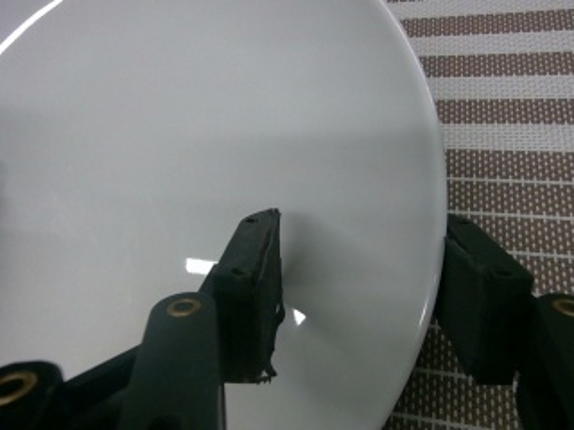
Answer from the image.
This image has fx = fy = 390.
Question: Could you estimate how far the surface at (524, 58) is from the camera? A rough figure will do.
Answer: roughly 14cm

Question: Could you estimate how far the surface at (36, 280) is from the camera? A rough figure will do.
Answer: roughly 14cm

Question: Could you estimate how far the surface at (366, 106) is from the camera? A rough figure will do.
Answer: roughly 10cm

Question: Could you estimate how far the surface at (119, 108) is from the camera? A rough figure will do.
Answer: roughly 16cm

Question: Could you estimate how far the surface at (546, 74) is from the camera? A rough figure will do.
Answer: roughly 14cm

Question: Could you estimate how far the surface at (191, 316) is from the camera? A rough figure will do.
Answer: roughly 7cm

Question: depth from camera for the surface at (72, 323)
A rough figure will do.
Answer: roughly 13cm

